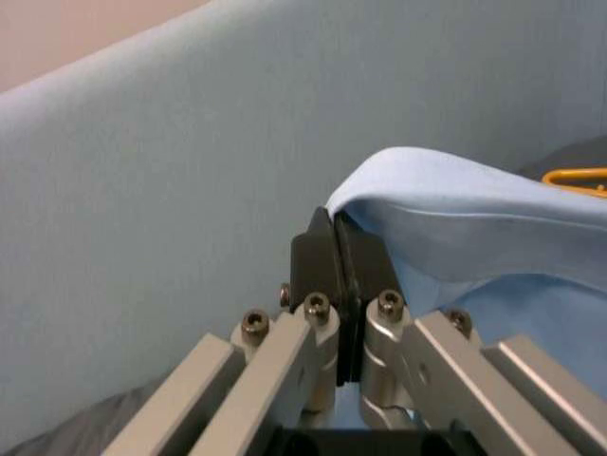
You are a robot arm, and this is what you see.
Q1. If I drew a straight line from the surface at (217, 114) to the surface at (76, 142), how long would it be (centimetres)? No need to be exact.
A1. The distance is about 19 cm.

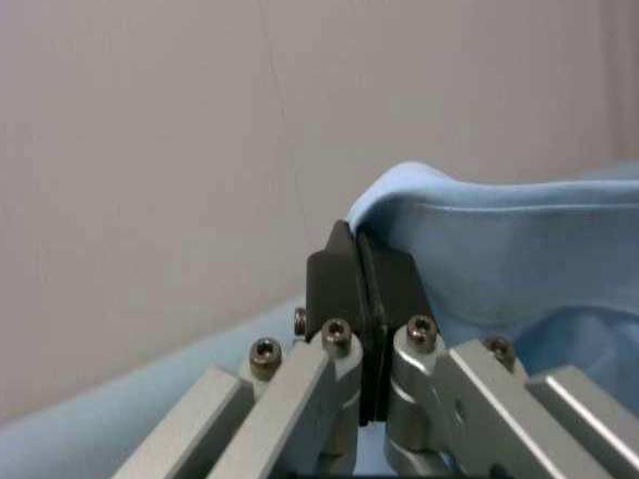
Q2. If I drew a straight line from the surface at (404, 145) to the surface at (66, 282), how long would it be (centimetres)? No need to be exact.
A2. The distance is about 56 cm.

